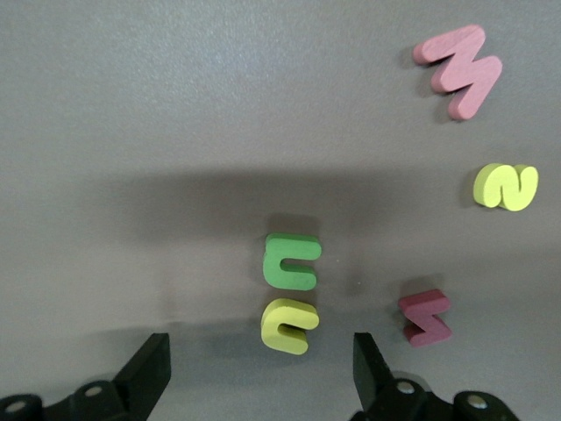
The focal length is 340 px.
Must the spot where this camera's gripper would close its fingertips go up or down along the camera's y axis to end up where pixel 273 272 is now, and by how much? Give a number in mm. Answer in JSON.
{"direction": "up", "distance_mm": 37}

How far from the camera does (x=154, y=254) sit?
0.147m

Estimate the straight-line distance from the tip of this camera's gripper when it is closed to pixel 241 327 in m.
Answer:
0.014

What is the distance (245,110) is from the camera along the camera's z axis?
13.5 centimetres

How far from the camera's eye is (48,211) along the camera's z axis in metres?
0.138

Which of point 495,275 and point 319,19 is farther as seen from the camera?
point 495,275

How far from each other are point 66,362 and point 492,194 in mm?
207

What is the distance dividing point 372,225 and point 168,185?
9.0cm

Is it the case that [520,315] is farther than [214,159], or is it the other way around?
[520,315]

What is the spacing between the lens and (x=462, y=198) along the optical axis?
0.500 ft

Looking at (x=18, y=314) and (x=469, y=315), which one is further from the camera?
(x=469, y=315)

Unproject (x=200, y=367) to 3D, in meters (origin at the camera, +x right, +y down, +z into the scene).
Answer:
(-0.040, 0.074, 0.163)

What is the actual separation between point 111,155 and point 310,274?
0.095 m

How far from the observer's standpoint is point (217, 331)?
159 millimetres

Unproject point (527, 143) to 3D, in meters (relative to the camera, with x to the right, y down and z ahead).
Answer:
(0.108, -0.031, 0.148)

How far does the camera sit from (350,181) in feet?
0.479

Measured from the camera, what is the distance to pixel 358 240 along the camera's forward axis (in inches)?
6.04

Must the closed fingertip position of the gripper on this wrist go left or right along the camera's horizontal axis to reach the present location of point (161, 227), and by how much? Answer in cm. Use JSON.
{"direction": "left", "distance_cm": 4.1}

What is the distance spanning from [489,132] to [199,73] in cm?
12.4

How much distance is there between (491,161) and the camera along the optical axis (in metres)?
0.149

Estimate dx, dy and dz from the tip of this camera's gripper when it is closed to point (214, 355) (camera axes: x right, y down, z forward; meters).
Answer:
(-0.023, 0.006, -0.002)

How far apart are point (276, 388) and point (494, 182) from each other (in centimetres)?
14.0

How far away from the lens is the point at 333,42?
13.1 centimetres

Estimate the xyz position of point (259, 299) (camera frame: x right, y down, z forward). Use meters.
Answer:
(-0.011, 0.039, 0.157)

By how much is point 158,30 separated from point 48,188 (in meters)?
0.076
